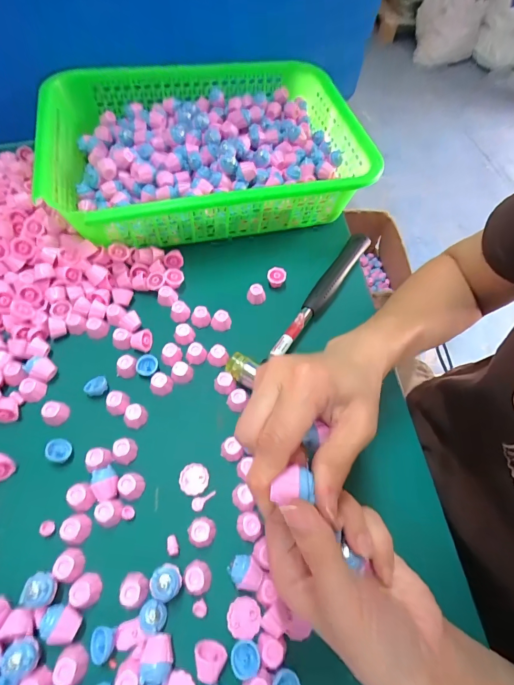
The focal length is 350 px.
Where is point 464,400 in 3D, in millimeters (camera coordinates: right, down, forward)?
(162, 46, 274)

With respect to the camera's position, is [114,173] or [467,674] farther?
[114,173]

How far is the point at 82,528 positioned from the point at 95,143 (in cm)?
42.7

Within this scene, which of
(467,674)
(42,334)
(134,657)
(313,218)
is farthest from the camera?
(313,218)

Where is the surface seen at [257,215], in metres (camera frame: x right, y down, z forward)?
(0.001, -0.142, 0.391)

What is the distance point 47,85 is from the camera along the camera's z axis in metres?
0.402

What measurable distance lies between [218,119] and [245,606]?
510mm

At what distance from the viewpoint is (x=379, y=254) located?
1080 millimetres

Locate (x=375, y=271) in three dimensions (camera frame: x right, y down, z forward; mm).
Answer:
(336, -201, 996)

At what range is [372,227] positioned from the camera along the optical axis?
1.015 metres

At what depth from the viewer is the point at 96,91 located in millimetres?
445

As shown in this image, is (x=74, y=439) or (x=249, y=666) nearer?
(x=249, y=666)

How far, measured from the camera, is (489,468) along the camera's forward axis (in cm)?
25.5

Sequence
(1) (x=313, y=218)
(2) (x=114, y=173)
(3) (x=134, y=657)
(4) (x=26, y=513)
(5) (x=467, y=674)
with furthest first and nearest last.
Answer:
(1) (x=313, y=218)
(2) (x=114, y=173)
(4) (x=26, y=513)
(3) (x=134, y=657)
(5) (x=467, y=674)

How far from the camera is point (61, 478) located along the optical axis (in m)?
0.290

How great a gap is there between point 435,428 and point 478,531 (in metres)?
0.092

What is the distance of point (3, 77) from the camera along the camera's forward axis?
0.459 metres

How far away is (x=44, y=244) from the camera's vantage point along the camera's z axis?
0.366m

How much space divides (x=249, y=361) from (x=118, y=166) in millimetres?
268

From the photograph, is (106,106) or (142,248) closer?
(142,248)

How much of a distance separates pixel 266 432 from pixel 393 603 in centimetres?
10.4

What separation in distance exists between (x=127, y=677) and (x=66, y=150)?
19.45 inches

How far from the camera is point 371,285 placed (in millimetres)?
966
